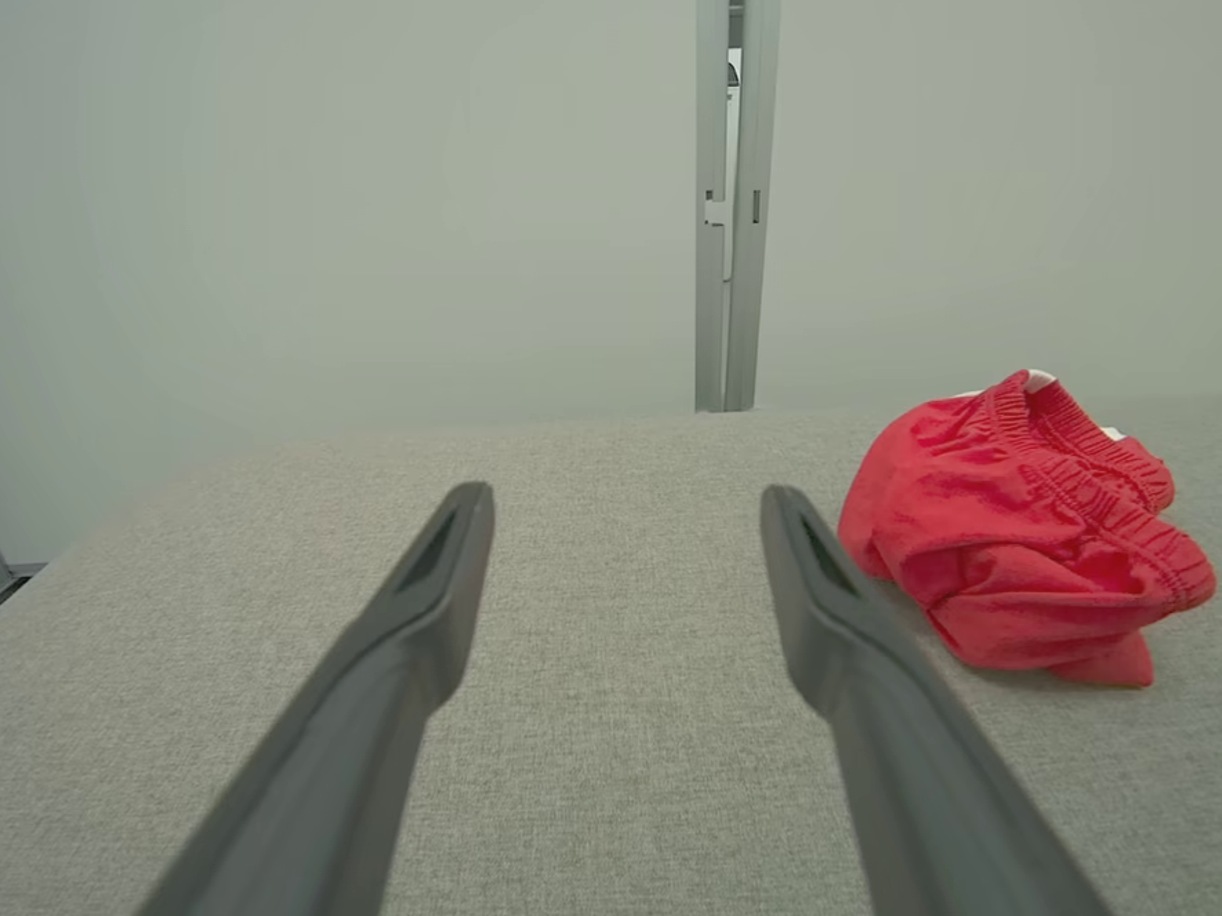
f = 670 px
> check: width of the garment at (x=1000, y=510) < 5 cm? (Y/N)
N
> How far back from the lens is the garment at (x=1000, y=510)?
The camera is 0.269 m from the garment at (x=1000, y=510).
